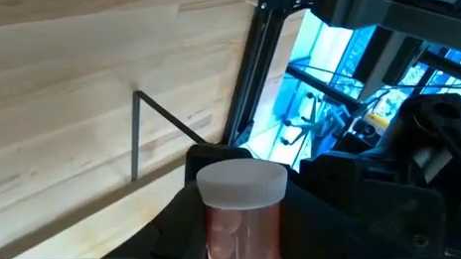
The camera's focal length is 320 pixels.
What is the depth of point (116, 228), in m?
0.589
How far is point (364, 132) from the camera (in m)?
2.223
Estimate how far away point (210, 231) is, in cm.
9.2
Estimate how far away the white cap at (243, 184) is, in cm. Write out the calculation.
Physical span ~ 2.6 cm
Edges: (197, 184), (286, 184)
Span in the image = 286 - 197 = 89 px
Distance from the camera = focal length * physical span / span in the image = 320 * 2.6 / 89 = 9.3 cm
